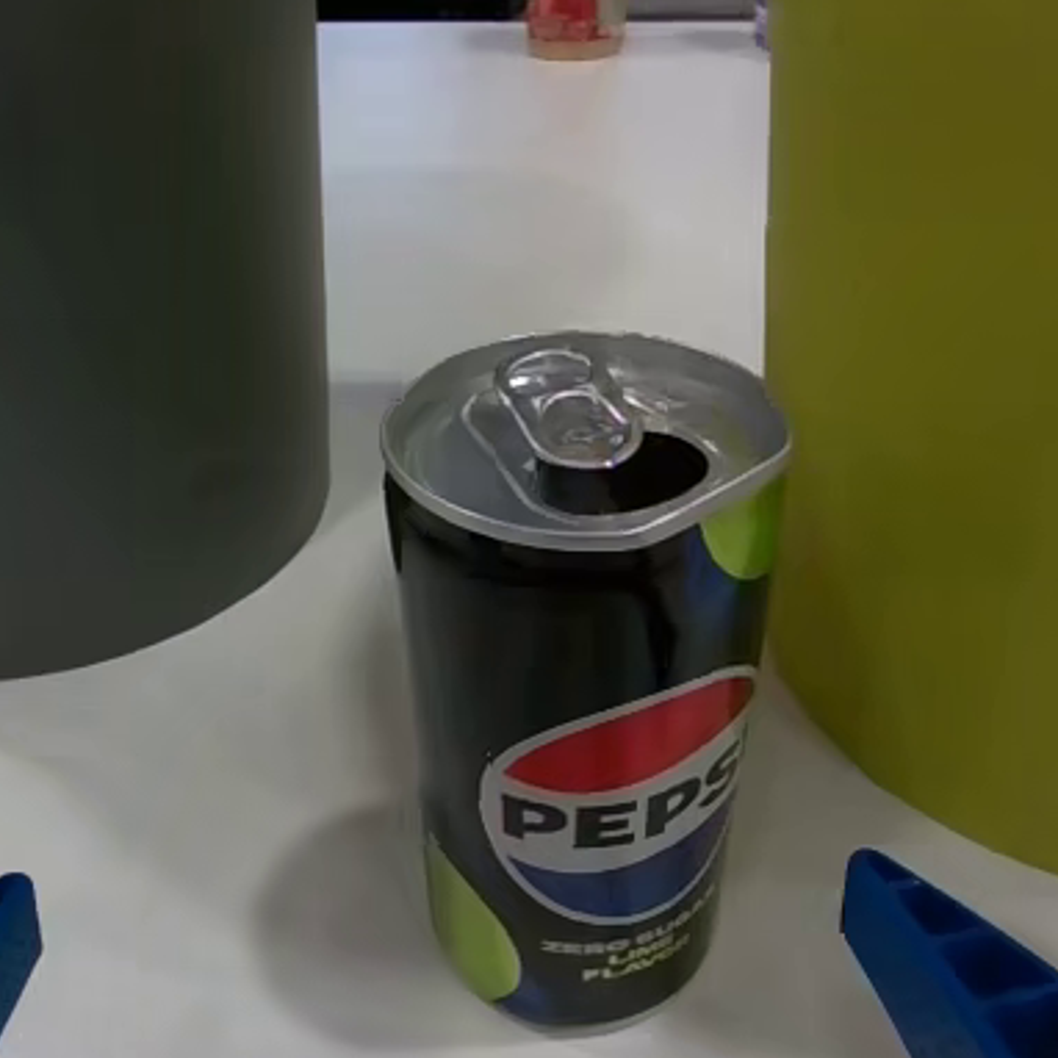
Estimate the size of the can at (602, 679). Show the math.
Real size ≈ 11.2 cm
Endpoints: (576, 332), (629, 1020)
Apparent size = √((629 - 576)² + (1020 - 332)²) = 690 px
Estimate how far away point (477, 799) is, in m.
0.15
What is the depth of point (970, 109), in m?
0.14
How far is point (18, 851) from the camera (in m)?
0.22
